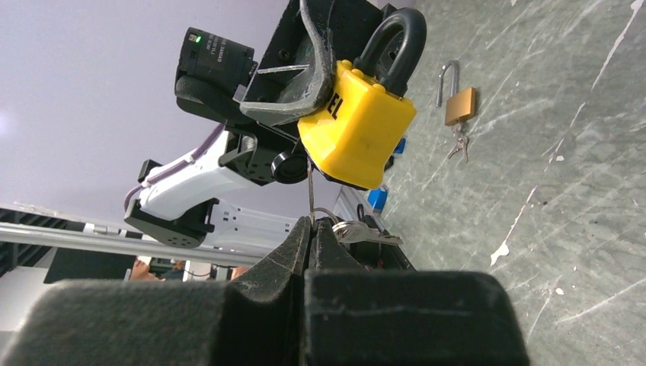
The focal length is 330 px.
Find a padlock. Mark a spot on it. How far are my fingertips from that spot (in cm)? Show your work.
Where the fingertips would meet: pixel (316, 223), depth: about 14.9 cm
Padlock: pixel (353, 133), depth: about 11.2 cm
Forward = object depth - fingertip depth = 11.2 - 14.9 = -3.7 cm
Right of the fingertips: about 1.4 cm
Down from the fingertips: about -3.5 cm
Straight-line distance = sqrt(forward^2 + right^2 + down^2) = sqrt((-3.7)^2 + 1.4^2 + (-3.5)^2) = 5.3 cm
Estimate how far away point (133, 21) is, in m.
0.696
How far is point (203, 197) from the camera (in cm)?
41.7
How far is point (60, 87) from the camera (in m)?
0.732
